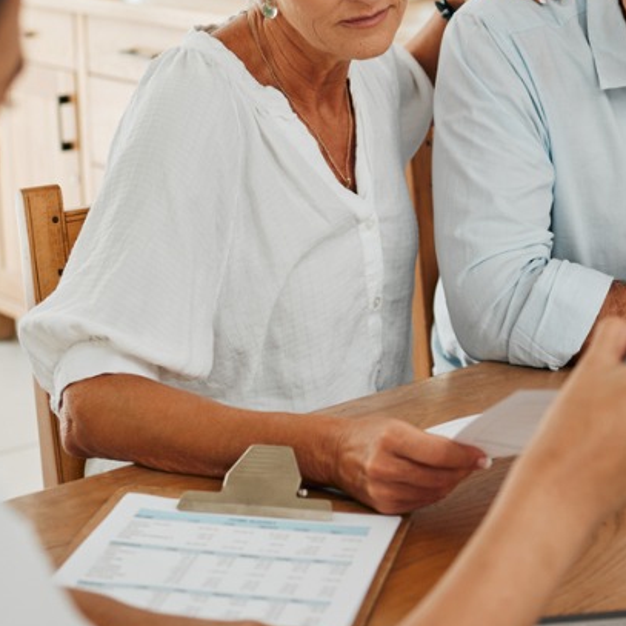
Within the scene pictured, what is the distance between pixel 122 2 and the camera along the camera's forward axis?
3217 mm

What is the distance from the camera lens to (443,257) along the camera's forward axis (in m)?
1.64

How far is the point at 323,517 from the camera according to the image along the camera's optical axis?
3.75ft

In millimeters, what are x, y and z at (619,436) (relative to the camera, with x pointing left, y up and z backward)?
(-182, -73, -767)

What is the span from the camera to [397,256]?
1.62m

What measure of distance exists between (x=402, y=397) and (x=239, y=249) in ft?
0.83

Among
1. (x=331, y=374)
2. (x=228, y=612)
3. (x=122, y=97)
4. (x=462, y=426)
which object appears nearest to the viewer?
(x=228, y=612)

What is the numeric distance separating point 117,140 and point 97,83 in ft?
6.71

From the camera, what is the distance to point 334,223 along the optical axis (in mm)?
1530

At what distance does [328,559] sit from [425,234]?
3.03 ft

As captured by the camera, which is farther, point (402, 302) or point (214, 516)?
point (402, 302)

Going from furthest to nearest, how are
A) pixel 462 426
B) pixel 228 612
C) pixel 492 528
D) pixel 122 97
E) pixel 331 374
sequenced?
pixel 122 97 > pixel 331 374 > pixel 462 426 > pixel 228 612 > pixel 492 528

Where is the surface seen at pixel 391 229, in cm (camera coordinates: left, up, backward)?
(-10, 10, -161)

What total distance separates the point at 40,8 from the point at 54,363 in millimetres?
2429

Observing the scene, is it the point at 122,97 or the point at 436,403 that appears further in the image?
the point at 122,97

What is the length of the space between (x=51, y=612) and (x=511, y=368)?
1008 mm

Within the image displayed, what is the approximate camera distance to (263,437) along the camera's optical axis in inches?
48.0

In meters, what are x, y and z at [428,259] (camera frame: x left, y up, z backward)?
(-0.17, 0.08, -1.90)

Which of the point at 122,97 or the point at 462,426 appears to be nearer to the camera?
the point at 462,426

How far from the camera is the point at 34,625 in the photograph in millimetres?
587

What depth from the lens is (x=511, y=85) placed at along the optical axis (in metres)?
1.66

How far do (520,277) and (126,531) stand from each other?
0.63 m

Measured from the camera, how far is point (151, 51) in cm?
319
